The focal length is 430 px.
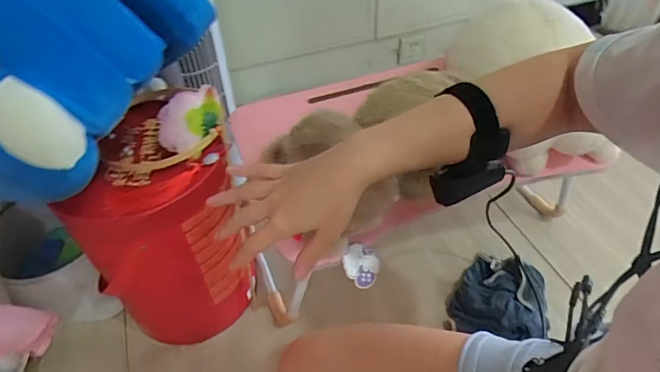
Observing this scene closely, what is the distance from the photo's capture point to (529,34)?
2.539ft

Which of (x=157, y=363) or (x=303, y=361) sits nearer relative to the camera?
(x=303, y=361)

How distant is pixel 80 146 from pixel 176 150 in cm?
16.2

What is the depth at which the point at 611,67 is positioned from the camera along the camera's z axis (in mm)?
328

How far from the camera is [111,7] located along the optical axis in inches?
16.67

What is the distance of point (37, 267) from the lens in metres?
0.816

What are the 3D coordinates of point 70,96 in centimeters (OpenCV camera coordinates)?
(-26.3, -9.1, 43.9)

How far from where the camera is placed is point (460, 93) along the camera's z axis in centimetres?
38.6

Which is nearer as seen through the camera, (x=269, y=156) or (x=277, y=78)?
(x=269, y=156)

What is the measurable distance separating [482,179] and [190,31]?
0.370 meters

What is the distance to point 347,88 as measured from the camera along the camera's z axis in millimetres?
896

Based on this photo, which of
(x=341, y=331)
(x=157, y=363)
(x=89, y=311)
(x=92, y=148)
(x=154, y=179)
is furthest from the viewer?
(x=89, y=311)

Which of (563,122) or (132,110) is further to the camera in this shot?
(132,110)

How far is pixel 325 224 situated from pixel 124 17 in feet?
0.948

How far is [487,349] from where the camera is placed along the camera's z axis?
1.757 feet

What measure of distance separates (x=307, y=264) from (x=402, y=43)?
1144 millimetres

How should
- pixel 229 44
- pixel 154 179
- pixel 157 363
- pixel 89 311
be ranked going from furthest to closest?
1. pixel 229 44
2. pixel 89 311
3. pixel 157 363
4. pixel 154 179

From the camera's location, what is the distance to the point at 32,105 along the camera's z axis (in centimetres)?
38.2

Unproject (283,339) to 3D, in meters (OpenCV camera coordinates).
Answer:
(-0.083, 0.276, 0.784)

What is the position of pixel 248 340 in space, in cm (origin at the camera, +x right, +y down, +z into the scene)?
(-14.6, 27.8, 78.0)

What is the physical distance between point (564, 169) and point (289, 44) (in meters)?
0.858

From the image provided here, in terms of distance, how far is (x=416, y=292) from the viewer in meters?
0.921

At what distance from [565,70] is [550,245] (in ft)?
2.192
